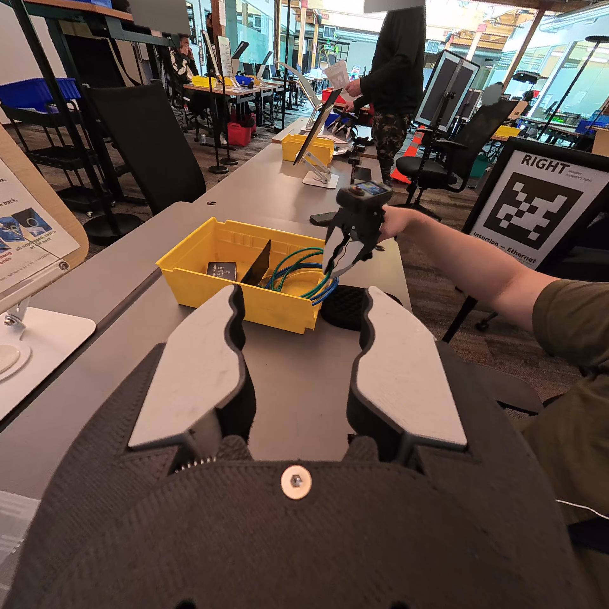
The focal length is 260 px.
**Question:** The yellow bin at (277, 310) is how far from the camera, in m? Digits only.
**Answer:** 0.46

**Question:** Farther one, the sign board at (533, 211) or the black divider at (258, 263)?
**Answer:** sign board

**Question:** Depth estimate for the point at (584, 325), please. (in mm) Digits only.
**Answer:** 344

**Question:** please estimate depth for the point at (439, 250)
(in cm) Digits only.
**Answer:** 47

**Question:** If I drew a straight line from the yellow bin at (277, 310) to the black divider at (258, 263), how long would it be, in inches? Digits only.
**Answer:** 6

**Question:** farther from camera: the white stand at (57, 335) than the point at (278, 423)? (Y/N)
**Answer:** Y

